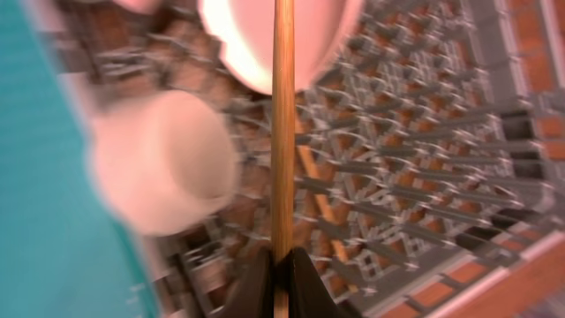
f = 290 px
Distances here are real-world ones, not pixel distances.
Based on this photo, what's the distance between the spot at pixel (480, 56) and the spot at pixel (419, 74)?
4.0 in
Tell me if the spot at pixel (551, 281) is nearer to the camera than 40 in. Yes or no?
Yes
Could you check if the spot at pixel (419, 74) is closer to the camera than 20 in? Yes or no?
Yes
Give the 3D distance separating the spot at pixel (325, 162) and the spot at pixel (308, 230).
3.3 in
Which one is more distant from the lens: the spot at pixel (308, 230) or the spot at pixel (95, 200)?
The spot at pixel (308, 230)
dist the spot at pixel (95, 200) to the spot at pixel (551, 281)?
26.2 in
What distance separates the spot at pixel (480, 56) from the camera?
15.6 in
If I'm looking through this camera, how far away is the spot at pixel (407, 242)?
14.5 in
